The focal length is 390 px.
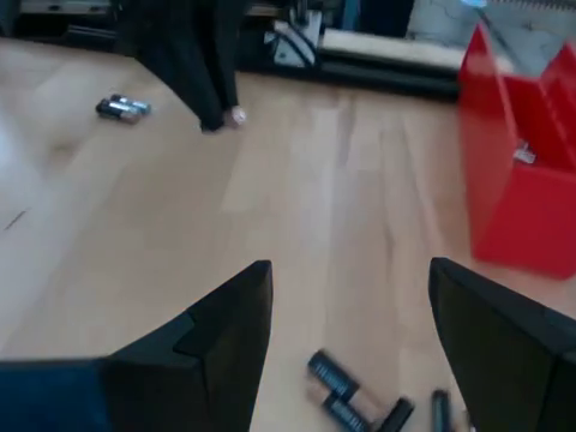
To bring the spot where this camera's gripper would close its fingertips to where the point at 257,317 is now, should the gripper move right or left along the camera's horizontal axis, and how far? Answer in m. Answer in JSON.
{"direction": "left", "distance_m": 0.025}

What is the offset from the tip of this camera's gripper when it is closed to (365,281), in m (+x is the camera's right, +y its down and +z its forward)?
(0.040, 0.030, 0.178)

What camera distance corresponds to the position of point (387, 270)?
29.4 cm

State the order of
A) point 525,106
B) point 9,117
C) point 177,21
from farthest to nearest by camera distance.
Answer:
1. point 525,106
2. point 9,117
3. point 177,21

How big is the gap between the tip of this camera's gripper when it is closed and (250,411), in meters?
0.04

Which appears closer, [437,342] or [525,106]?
[437,342]

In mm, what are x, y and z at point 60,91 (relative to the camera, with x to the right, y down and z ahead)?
(-244, -134, 433)

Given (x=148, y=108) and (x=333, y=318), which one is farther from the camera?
(x=148, y=108)

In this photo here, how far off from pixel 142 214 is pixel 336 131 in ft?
0.72

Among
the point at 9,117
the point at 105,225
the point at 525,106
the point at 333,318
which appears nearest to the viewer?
the point at 333,318

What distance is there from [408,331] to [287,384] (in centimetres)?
9.0

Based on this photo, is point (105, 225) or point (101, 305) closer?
point (101, 305)

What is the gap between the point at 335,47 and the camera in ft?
1.77

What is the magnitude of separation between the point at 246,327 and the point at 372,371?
18.8cm

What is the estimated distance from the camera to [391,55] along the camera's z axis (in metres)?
0.58

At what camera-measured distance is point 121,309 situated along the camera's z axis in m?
0.26

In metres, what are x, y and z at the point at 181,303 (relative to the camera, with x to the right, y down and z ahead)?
(-0.070, 0.058, 0.264)

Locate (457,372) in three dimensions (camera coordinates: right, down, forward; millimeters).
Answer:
(40, 37, 87)

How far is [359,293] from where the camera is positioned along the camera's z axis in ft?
0.91

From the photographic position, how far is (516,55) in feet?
8.54

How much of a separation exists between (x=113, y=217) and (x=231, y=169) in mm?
107

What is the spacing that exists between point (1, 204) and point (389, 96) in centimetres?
41.8

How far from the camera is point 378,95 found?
48.9 centimetres

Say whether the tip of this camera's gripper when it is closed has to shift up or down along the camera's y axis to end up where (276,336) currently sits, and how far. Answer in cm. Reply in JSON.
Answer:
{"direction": "down", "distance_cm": 6.0}

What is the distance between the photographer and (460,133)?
43.8cm

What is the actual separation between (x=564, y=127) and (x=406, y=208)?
7.47 inches

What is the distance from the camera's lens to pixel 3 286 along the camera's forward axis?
0.865 feet
